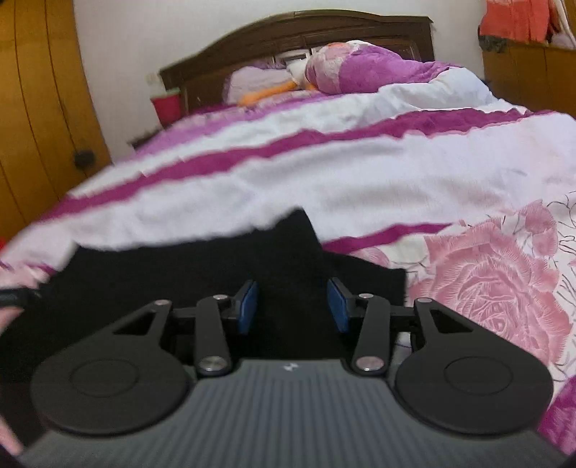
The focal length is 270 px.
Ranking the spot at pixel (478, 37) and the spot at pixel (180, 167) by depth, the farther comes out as the spot at pixel (478, 37).
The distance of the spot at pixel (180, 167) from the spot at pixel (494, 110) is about 0.73 m.
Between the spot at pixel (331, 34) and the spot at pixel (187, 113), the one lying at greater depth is the spot at pixel (187, 113).
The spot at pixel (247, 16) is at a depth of 1.54 m.
